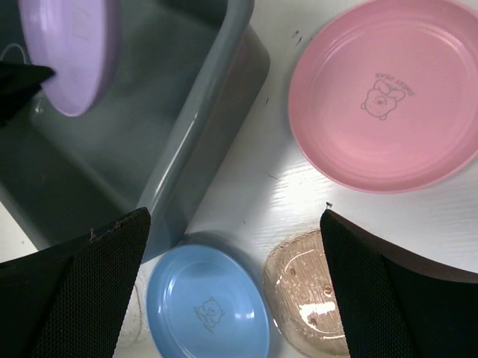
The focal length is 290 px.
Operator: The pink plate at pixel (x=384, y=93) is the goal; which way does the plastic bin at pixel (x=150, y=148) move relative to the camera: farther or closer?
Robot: closer
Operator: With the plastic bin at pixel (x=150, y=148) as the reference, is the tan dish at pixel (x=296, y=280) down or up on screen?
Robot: down
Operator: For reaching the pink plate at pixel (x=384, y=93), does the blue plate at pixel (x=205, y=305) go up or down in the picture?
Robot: up
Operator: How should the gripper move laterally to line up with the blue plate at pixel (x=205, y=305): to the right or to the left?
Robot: left
